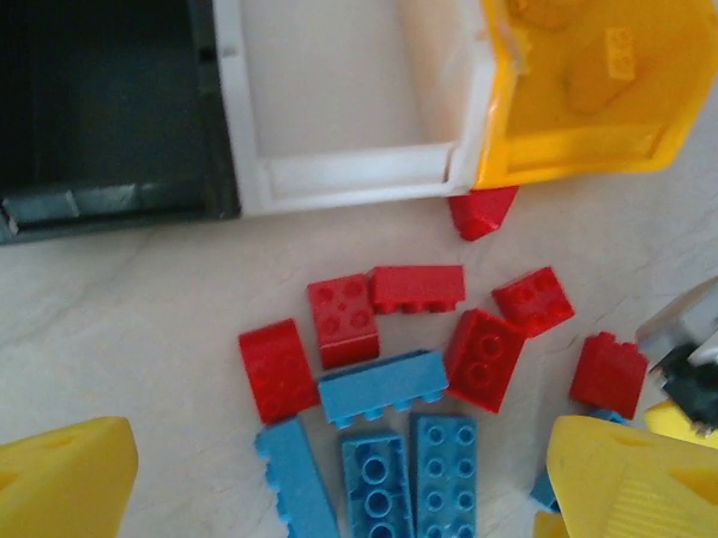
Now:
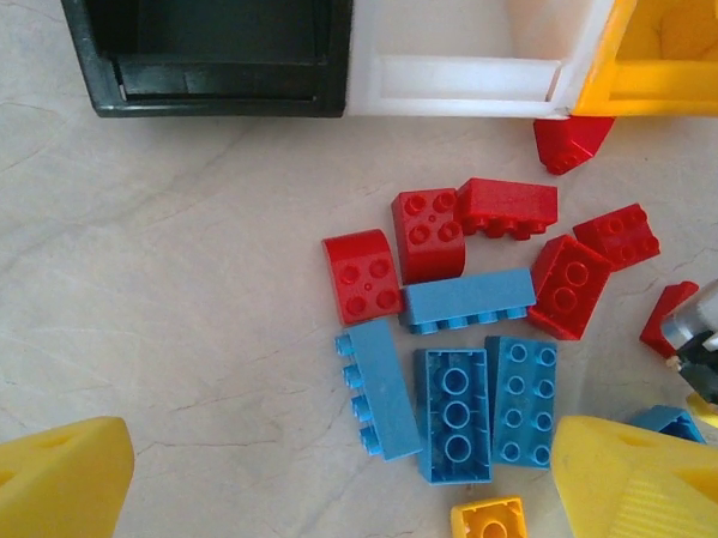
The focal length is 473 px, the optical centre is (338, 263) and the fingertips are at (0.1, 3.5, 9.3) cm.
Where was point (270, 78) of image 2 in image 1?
[159, 193]
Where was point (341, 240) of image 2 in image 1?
[254, 335]
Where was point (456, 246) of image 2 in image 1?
[369, 332]
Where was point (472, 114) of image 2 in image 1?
[373, 201]
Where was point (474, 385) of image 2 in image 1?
[393, 472]
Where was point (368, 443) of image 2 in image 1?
out of view
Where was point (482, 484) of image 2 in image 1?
out of view
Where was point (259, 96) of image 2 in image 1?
[151, 211]
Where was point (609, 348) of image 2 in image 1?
[536, 408]
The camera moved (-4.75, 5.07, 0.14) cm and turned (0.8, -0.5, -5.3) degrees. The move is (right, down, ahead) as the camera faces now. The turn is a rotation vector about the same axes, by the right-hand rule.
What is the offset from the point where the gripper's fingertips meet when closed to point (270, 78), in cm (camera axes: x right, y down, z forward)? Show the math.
Same point in image 1: (159, 193)
Lens distortion: small
With the camera's turn undone = (159, 193) rotated by (-0.8, 0.5, 5.3) degrees = (171, 184)
Parallax in y = 184 - 78 = 106 px
Pixels from centre = 184 - 263 = -79 px
Depth = (focal length · move down - pixels from centre · move ahead) / parallax = (473 · 5.07 - (-79) · 0.14) / 106 = (2398.11 - (-11.06)) / 106 = 2409.17 / 106 = 22.7 cm
Right of the camera = (x - centre x) · depth / focal length = (270 - 338) · 22.7 / 473 = -3.3 cm
Down from the camera = (y - centre y) · depth / focal length = (78 - 263) · 22.7 / 473 = -8.9 cm
Offset = (right, down, depth) - fingertips = (-3.3, -8.9, 22.7) - (0.1, 3.5, 9.3) = (-3.4, -12.4, 13.4) cm
Is that point where the fingertips would close? no
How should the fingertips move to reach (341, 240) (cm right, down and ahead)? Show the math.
Same point in image 1: (254, 335)
Lens distortion: small
With the camera's turn undone = (254, 335) rotated by (-0.8, 0.5, 5.3) degrees = (251, 334)
Parallax in y = 334 - 240 = 94 px
Pixels from centre = 334 - 263 = 71 px
Depth = (focal length · move down - pixels from centre · move ahead) / parallax = (473 · 5.07 - 71 · 0.14) / 94 = (2398.11 - 9.94) / 94 = 2388.17 / 94 = 25.4 cm
Right of the camera = (x - centre x) · depth / focal length = (341 - 338) · 25.4 / 473 = 0.2 cm
Down from the camera = (y - centre y) · depth / focal length = (240 - 263) · 25.4 / 473 = -1.2 cm
Offset = (right, down, depth) - fingertips = (0.2, -1.2, 25.4) - (0.1, 3.5, 9.3) = (0.1, -4.7, 16.1) cm
Is that point where the fingertips would close? no
